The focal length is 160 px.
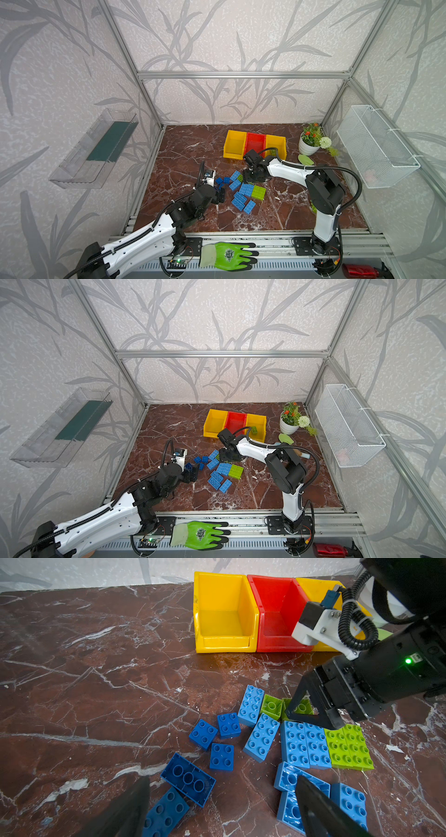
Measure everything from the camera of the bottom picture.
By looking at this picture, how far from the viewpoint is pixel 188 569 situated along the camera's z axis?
0.478 metres

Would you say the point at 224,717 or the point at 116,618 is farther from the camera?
the point at 116,618

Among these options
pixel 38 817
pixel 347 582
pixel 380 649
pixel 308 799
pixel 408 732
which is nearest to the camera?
pixel 308 799

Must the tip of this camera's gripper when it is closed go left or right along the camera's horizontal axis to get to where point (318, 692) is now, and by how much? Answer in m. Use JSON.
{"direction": "right", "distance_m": 0.112}

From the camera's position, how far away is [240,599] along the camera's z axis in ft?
1.267

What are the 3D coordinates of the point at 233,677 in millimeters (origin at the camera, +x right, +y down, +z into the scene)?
(22, -37, 312)

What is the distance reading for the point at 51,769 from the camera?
0.683 ft

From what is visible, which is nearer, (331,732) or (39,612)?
(331,732)

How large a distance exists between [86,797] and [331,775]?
0.339 meters

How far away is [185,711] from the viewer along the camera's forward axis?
266 millimetres

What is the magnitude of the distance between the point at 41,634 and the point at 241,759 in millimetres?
461

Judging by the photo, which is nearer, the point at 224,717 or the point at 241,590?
the point at 224,717

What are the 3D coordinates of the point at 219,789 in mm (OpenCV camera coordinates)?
(-4, 118, 214)

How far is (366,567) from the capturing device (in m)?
0.118

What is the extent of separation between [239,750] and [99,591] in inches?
20.28

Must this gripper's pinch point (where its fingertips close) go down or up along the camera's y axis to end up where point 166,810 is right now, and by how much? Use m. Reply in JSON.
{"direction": "down", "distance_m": 0.072}

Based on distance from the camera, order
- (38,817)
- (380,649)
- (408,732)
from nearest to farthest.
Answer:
(380,649)
(38,817)
(408,732)

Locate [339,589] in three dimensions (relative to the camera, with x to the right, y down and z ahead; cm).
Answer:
(13.8, -11.6, 18.3)

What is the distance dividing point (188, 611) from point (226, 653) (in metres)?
0.166

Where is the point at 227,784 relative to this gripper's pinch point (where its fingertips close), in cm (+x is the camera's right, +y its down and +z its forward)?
(0.8, 6.3, 12.4)

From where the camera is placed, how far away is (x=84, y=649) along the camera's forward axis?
0.314 metres

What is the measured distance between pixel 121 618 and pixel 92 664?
13.9 cm

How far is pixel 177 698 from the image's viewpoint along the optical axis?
27.7cm

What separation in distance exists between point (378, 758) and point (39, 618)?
0.715 metres

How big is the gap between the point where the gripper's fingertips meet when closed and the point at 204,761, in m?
0.143

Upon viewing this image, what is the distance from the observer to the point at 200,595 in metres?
0.381

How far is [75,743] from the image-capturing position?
0.227 metres
